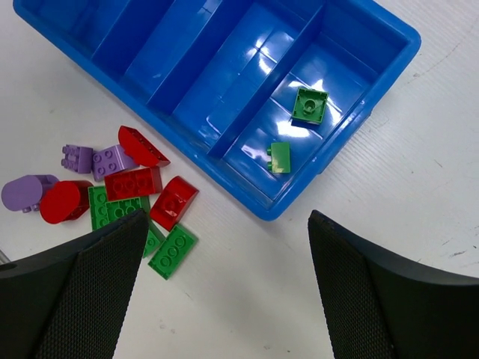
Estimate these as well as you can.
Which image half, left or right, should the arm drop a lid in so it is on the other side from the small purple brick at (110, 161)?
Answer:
right
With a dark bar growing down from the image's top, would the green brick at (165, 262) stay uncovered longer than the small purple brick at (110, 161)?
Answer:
yes
